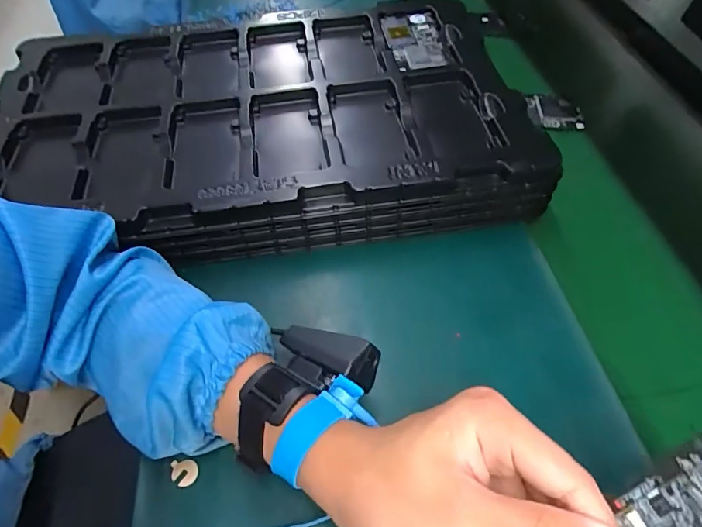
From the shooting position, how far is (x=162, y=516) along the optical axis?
0.303 metres

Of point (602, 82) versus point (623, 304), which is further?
point (602, 82)

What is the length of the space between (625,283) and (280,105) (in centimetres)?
45.7

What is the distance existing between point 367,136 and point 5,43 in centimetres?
118.8

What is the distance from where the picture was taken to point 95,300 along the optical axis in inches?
12.28

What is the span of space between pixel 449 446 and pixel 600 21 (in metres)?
0.702

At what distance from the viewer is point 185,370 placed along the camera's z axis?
27.1 cm

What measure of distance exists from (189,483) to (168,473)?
17mm

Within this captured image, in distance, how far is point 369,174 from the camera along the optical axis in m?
0.396

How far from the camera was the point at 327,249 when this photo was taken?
0.437 meters

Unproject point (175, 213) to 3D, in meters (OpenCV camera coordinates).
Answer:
(-0.154, -0.044, 0.382)

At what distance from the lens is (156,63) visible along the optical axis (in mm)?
510

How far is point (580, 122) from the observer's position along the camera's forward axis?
1.810 ft

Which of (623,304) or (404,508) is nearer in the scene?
(404,508)

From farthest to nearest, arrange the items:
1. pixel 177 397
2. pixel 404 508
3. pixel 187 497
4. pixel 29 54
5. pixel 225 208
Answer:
pixel 29 54 > pixel 225 208 > pixel 187 497 > pixel 177 397 > pixel 404 508

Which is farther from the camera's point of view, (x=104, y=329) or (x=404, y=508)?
(x=104, y=329)

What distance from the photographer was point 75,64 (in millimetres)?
521

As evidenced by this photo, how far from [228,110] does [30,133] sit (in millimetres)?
208

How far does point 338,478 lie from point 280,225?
0.752 feet

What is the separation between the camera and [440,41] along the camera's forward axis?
528 mm

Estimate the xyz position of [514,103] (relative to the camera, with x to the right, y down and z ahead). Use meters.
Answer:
(0.165, -0.162, 0.454)

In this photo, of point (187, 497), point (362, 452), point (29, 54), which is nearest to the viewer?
point (362, 452)

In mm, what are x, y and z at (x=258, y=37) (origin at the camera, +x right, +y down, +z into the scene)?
(-116, -282, 540)
